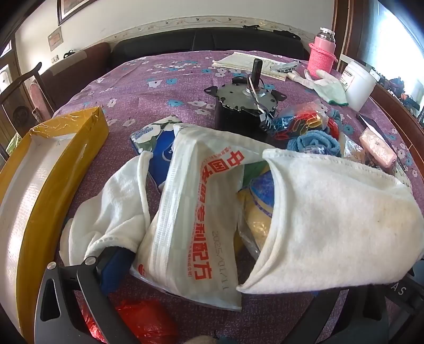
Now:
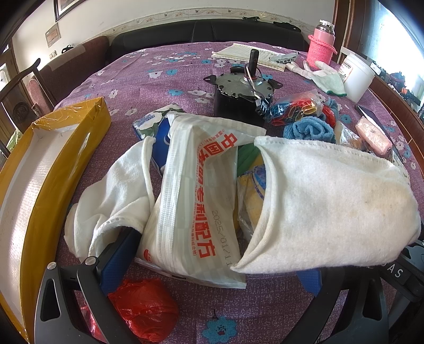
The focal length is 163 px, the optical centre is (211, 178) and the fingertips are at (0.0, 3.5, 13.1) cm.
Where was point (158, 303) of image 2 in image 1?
[156, 327]
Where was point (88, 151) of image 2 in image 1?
[84, 162]
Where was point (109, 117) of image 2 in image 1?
[107, 128]
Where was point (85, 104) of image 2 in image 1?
[82, 113]
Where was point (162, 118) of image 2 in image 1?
[161, 132]
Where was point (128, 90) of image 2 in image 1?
[127, 100]
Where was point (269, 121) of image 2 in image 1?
[273, 135]
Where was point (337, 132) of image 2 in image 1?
[341, 145]
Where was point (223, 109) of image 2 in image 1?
[224, 123]
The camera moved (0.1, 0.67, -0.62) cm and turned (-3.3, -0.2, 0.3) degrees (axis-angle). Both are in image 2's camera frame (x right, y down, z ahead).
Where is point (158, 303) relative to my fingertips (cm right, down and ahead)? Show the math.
Same point in image 1: (156, 327)
Lens distortion: too large to triangulate
Depth ≈ 6.7 cm
Right of the camera ≈ -3.0 cm
Down from the camera ≈ 7.0 cm
Offset = (right, down, depth) - fingertips = (-3.0, 7.0, 6.7) - (0.0, 3.5, 13.1) = (-3.0, 3.5, -6.4) cm
Would closing now pinch that exact spot? no
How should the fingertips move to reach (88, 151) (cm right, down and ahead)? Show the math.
Same point in image 1: (84, 162)
Lens distortion: too large to triangulate
Depth ≈ 14.2 cm
Right of the camera ≈ -13.7 cm
Down from the camera ≈ -3.0 cm
Offset = (right, down, depth) - fingertips = (-13.7, -3.0, 14.2) - (0.0, 3.5, 13.1) = (-13.7, -6.5, 1.1) cm
Would closing now pinch that exact spot? no
